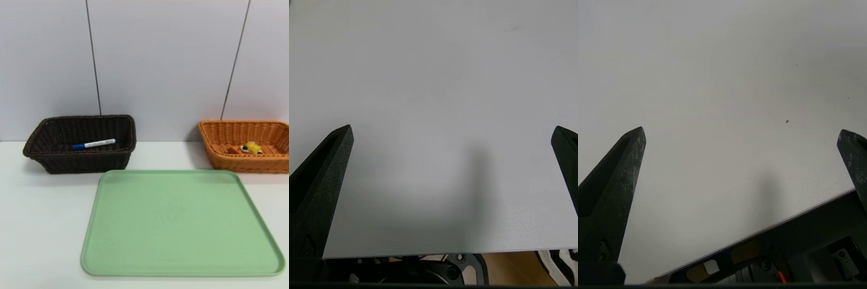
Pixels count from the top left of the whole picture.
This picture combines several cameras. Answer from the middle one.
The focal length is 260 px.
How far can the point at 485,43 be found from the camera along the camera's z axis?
8.91 inches

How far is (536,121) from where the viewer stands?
0.672 ft

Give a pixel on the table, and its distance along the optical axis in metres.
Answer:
(451,72), 0.211 metres

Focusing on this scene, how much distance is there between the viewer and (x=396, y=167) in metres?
0.178

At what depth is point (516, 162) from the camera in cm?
19.0

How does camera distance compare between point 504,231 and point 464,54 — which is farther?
point 464,54

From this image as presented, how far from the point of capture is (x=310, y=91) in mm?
191

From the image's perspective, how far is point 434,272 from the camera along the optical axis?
16.1cm

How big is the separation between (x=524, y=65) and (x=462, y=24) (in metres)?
0.065

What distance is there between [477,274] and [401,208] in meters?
0.064

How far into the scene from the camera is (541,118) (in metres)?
0.206

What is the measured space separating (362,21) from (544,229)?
0.215 meters

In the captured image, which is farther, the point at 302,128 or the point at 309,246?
the point at 302,128

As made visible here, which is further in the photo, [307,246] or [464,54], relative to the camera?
[464,54]

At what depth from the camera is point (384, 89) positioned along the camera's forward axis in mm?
198

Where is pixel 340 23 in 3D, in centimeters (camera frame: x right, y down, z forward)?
(-7.8, -10.1, 21.6)

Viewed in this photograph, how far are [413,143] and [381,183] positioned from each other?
0.119 feet

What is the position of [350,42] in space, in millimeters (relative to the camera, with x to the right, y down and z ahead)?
(-67, -83, 210)
